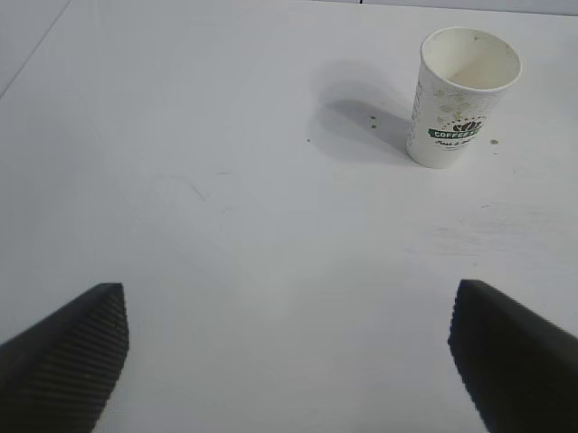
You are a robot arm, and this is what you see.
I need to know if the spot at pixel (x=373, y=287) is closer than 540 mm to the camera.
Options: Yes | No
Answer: Yes
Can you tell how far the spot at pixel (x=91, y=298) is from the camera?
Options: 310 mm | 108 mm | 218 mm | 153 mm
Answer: 108 mm
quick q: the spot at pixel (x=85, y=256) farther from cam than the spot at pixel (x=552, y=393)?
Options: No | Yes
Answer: Yes
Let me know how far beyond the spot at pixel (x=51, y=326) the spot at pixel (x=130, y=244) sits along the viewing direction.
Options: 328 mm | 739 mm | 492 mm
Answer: 328 mm
